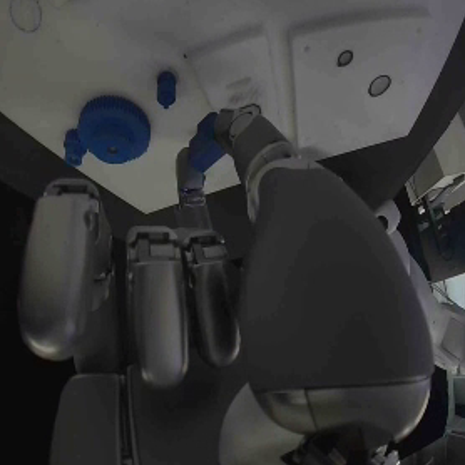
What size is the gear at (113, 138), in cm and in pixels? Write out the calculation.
Physical size ≈ 4.9 cm
Edge pixels: (113, 96), (113, 164)
Apparent size = 164 − 96 = 68 px
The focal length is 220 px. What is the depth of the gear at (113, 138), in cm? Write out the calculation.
Distance from the camera = focal length × physical size / apparent size = 220 × 4.9 / 68 = 15.9 cm
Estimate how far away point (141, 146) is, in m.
0.177
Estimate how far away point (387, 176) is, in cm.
35.3
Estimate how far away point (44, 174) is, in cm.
19.4
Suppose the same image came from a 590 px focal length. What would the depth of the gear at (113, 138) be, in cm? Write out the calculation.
Distance from the camera = focal length × physical size / apparent size = 590 × 4.9 / 68 = 42.5 cm
